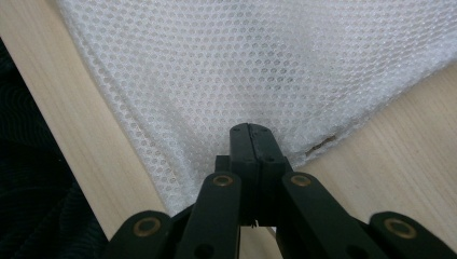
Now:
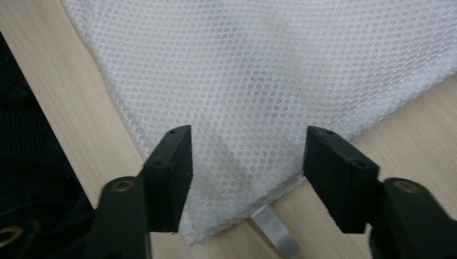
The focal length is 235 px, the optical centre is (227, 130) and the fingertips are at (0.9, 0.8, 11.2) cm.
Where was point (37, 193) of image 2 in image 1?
[25, 179]
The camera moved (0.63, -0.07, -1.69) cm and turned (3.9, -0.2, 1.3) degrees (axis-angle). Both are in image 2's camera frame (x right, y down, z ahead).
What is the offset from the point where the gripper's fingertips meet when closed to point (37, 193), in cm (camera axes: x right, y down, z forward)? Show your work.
Same point in image 1: (25, 179)
Lens distortion: small
With the camera's turn undone = (25, 179) rotated by (-3.9, 0.2, -1.3) degrees = (24, 200)
Shift in x = 24 - 37 = -13 px
Pixels from centre = 24 - 227 = -203 px
Depth = (focal length * move right - pixels from centre * move ahead) / shift = (235 * 0.63 - (-203) * (-1.69)) / (-13) = (148.05 - 343.07) / (-13) = -195.02 / (-13) = 15.0 cm
Right of the camera ≈ -12.3 cm
Down from the camera ≈ 4.1 cm
Offset = (right, down, depth) - fingertips = (-12.3, 4.1, 15.0) - (0.9, 0.8, 11.2) = (-13.2, 3.3, 3.8) cm
Between the fingers? no
